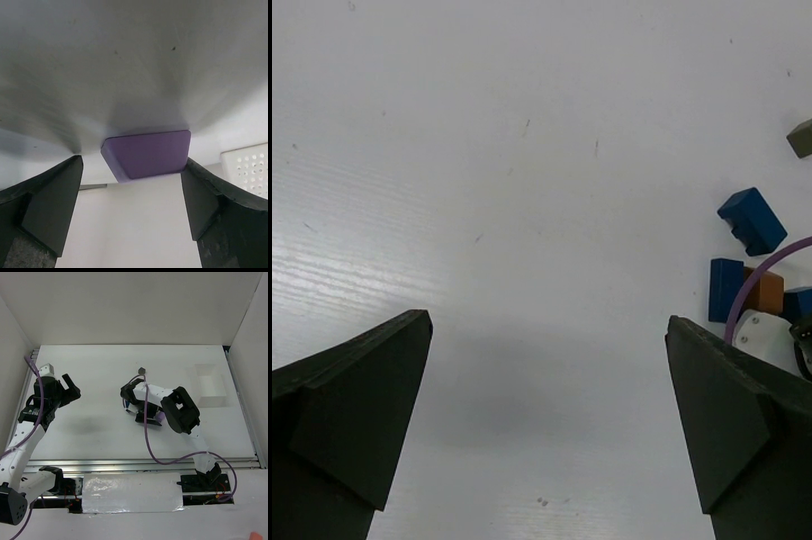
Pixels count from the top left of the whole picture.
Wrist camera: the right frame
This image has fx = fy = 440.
**Question:** Between the grey cube at <811, 136> and the orange block at <765, 293>, which lies closer to the gripper fingers?
**Answer:** The orange block.

**Question:** Tell me the sideways offset of the blue wedge at <801, 302> relative to the end effector. [mm]
**Answer:** Right: 234mm.

**Question:** Where along the depth axis is the blue wedge at <801, 302>, counting from the camera, in mm?
**Answer:** 423mm.

